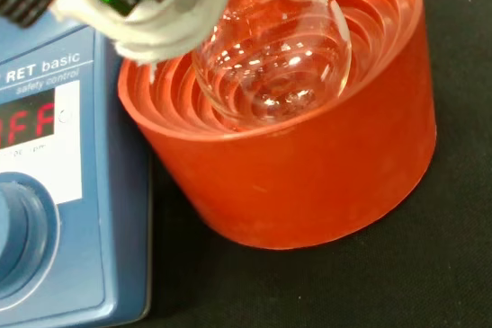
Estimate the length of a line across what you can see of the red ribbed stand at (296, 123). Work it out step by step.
Actual size ≈ 8.3 cm
Edges: (171, 174), (430, 69)
Size in pixels = √((430 − 171)² + (174 − 69)²) = 279 px
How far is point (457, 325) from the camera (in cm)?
14.5
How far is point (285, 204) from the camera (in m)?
0.15
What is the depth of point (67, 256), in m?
0.15
